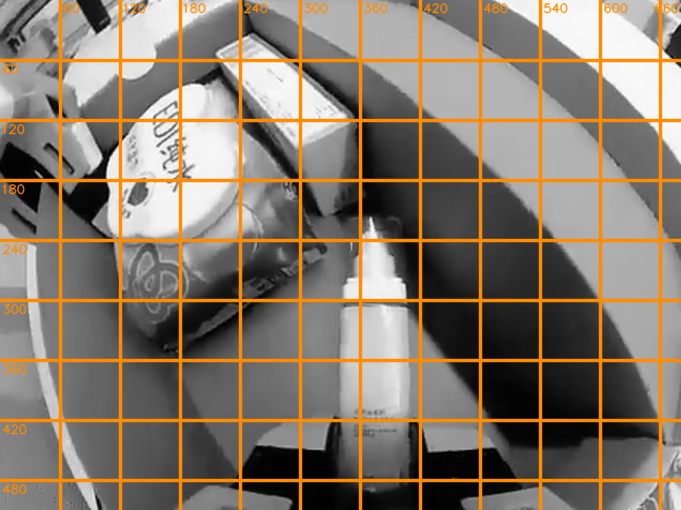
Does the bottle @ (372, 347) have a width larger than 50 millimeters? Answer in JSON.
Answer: {"result": false}
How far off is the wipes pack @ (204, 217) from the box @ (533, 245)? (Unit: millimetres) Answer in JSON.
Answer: {"result_mm": 110}
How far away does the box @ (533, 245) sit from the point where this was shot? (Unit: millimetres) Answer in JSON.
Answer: {"result_mm": 74}
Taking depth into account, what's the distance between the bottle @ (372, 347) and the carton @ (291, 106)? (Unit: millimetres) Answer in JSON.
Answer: {"result_mm": 105}
